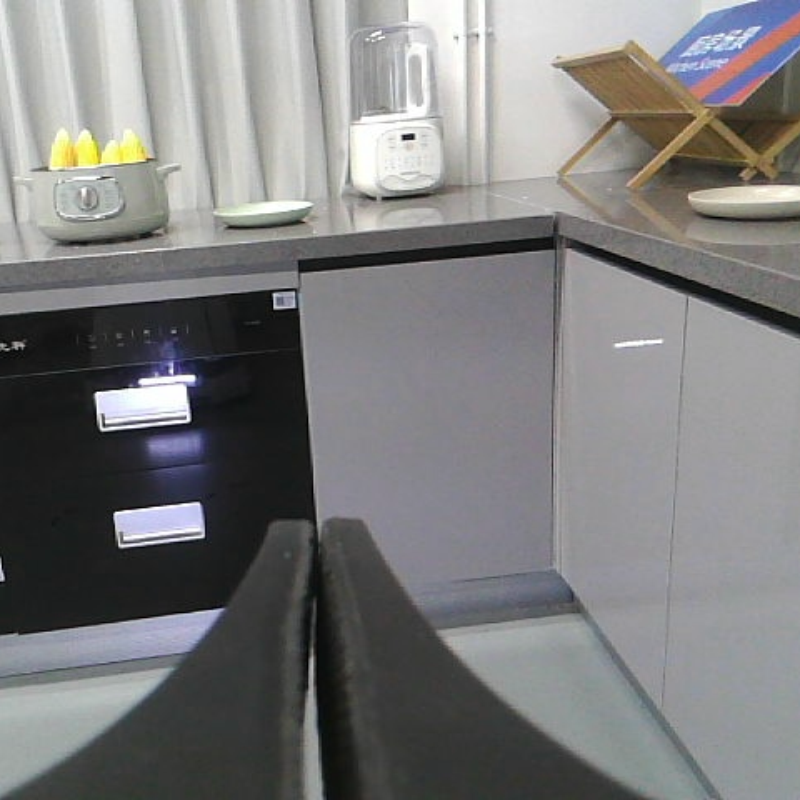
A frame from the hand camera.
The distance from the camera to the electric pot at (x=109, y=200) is 1.5 metres.
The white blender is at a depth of 1.8 metres.
